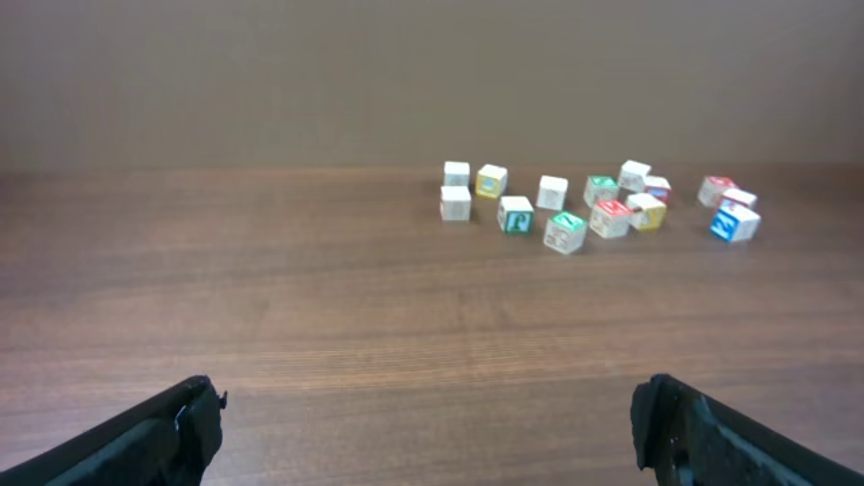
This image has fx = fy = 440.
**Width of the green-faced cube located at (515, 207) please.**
approx. 3.9cm

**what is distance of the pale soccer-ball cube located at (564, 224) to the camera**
approx. 43.8cm

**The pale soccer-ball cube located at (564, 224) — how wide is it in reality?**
approx. 4.0cm

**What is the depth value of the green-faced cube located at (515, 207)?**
approx. 46.9cm

